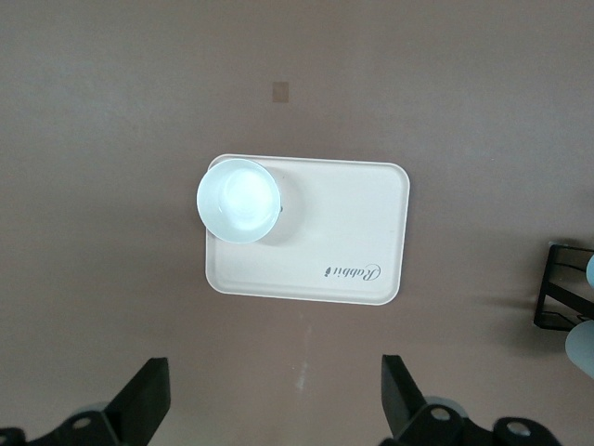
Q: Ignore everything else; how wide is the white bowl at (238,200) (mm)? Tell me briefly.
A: roughly 118mm
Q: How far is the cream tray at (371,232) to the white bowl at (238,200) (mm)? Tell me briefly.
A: Around 210mm, point to point.
